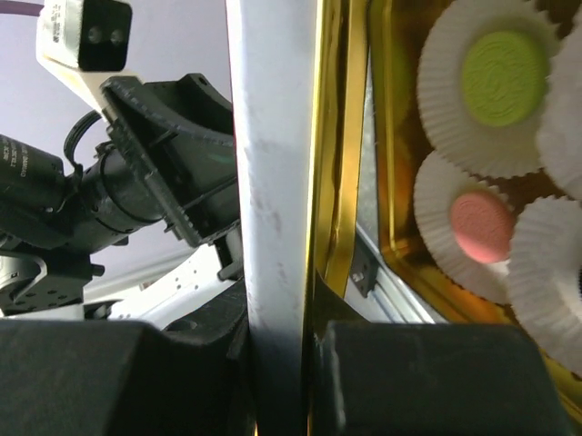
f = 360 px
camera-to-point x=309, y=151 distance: 6.1 cm
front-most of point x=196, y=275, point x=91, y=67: Point x=91, y=67
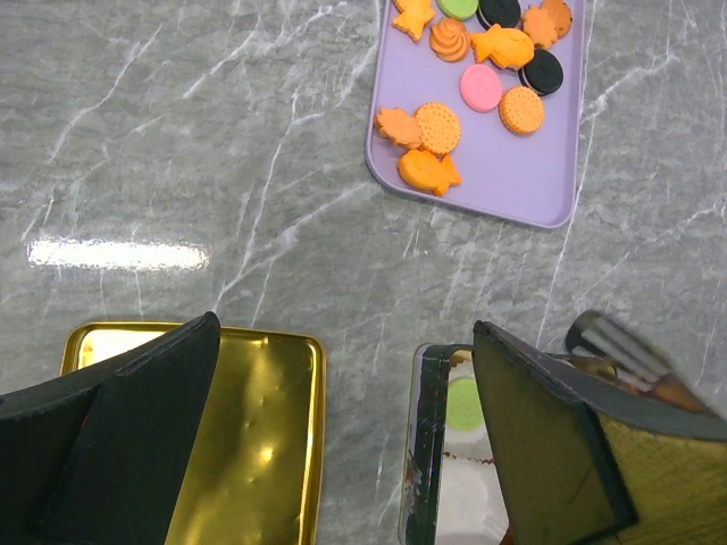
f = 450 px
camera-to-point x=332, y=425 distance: 34.9 cm
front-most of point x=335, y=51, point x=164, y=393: Point x=164, y=393
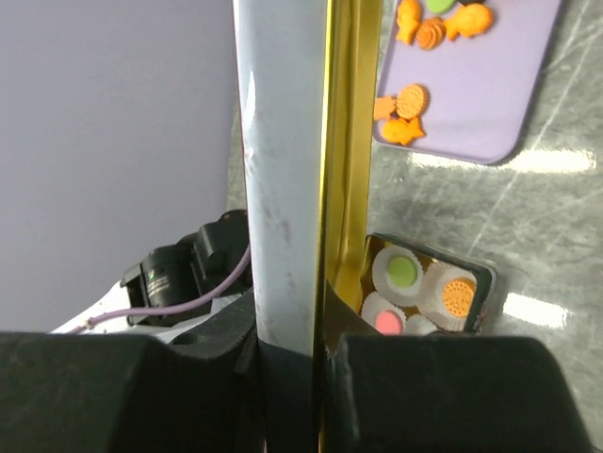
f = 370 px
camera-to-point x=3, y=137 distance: 65.1 cm
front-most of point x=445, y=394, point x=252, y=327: Point x=445, y=394
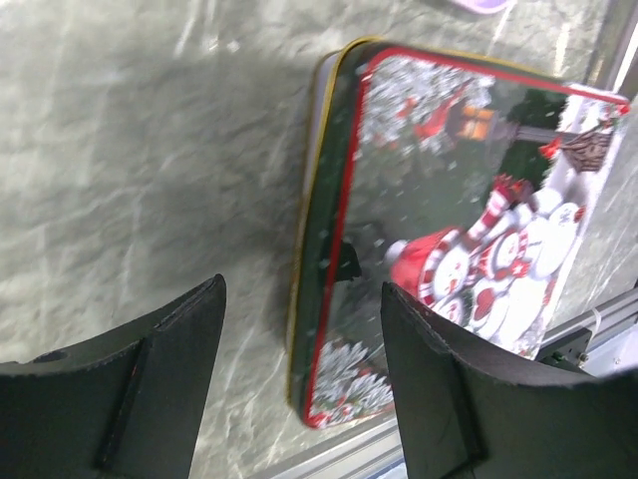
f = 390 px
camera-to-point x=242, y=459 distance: 24.6 cm
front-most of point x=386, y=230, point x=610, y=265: Point x=386, y=230
